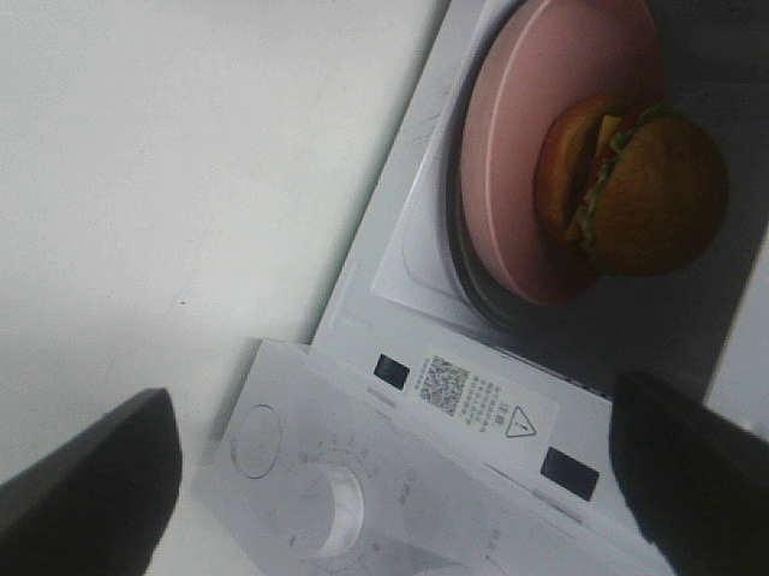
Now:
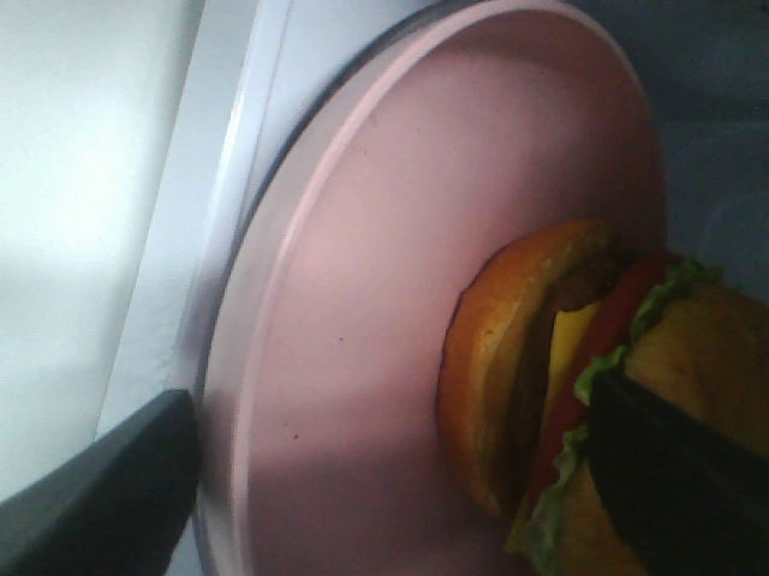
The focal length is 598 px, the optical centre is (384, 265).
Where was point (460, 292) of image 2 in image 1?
[555, 118]
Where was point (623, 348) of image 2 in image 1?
[632, 130]
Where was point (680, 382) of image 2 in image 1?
[655, 140]
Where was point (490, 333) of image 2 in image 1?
[571, 129]
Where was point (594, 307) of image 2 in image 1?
[620, 118]
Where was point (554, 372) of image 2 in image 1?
[600, 141]
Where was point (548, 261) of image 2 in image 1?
[602, 102]
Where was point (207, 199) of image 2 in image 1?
[477, 32]
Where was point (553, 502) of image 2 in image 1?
[593, 191]
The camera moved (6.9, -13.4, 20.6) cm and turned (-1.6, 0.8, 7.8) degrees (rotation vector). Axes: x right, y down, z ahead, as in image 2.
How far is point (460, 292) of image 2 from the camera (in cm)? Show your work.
Same point in image 1: (555, 118)
Lens distortion: small
With the camera's turn undone = (555, 118) rotated by (1.6, -0.8, -7.8) degrees = (525, 79)
Parallax in y = 79 - 292 = -213 px
Pixels from centre = 79 - 265 = -186 px
Depth = (focal length × move down - pixels from centre × move ahead) / parallax = (598 × (-13.4) - (-186) × 20.6) / (-213) = (-8013.2 - (-3831.6)) / (-213) = -4181.6 / (-213) = 19.6 cm
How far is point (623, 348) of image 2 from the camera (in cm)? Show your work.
Same point in image 1: (632, 130)
Lens distortion: small
With the camera's turn undone = (632, 130) rotated by (1.6, -0.8, -7.8) degrees = (602, 81)
Parallax in y = 81 - 348 = -267 px
Pixels from centre = 81 - 265 = -184 px
Depth = (focal length × move down - pixels from centre × move ahead) / parallax = (598 × (-13.4) - (-184) × 20.6) / (-267) = (-8013.2 - (-3790.4)) / (-267) = -4222.8 / (-267) = 15.8 cm
